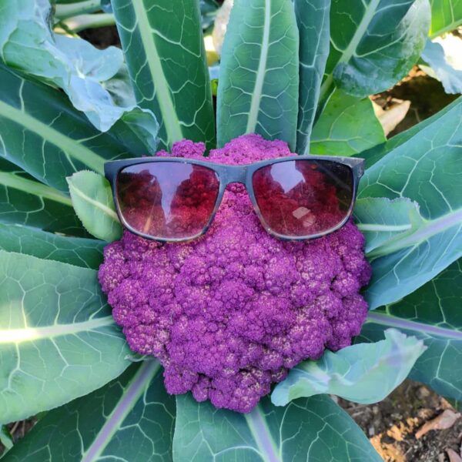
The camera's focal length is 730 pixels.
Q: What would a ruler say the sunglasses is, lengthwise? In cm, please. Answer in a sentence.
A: Measured end to end, the sunglasses is approximately 13.4 cm.
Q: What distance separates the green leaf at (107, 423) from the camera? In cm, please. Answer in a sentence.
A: The depth of the green leaf at (107, 423) is 43.8 cm.
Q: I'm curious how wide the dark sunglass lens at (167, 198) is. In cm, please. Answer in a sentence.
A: The width of the dark sunglass lens at (167, 198) is 5.5 cm.
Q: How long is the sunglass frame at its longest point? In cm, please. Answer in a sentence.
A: In the real world, the longest dimension of the sunglass frame is about 13.7 cm.
